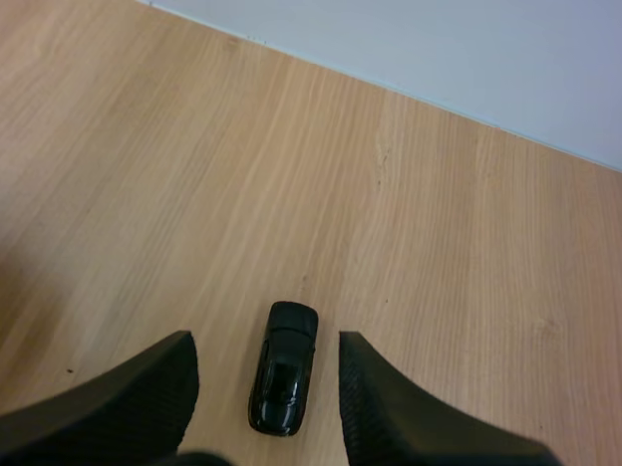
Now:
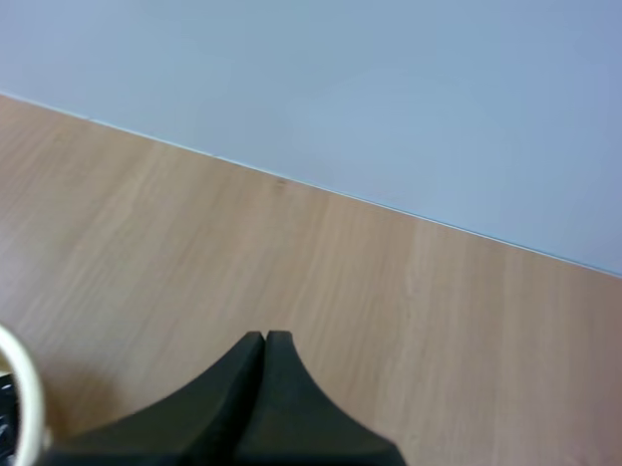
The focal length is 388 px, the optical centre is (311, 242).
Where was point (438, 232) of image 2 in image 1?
[408, 104]
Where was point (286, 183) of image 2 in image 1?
[239, 41]
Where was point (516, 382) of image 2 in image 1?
[489, 250]
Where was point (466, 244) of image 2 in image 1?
[438, 118]
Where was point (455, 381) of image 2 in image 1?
[428, 248]
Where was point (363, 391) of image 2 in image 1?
[331, 256]
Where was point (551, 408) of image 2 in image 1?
[522, 274]
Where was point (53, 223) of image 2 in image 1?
out of view
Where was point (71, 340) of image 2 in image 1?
out of view
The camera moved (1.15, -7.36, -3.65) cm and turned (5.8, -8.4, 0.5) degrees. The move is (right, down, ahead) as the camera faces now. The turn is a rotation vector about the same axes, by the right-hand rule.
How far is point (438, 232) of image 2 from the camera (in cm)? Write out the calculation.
Match in image 1: (408, 104)
Lens distortion: small
Without the rotation = (408, 104) rotated by (-5.8, 8.4, -0.5) degrees = (466, 140)
Shift in y = 140 - 232 = -92 px
Pixels from centre = 140 - 242 = -102 px
Depth = (focal length · move down - pixels from centre · move ahead) / shift = (388 · (-7.36) - (-102) · (-3.65)) / (-92) = (-2855.68 - 372.3) / (-92) = -3227.98 / (-92) = 35.1 cm
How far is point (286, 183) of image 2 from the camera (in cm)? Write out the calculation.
Match in image 1: (239, 41)
Lens distortion: small
Without the rotation = (239, 41) rotated by (-5.8, 8.4, -0.5) degrees = (297, 92)
Shift in y = 92 - 183 = -91 px
Pixels from centre = 92 - 242 = -150 px
Depth = (focal length · move down - pixels from centre · move ahead) / shift = (388 · (-7.36) - (-150) · (-3.65)) / (-91) = (-2855.68 - 547.5) / (-91) = -3403.18 / (-91) = 37.4 cm
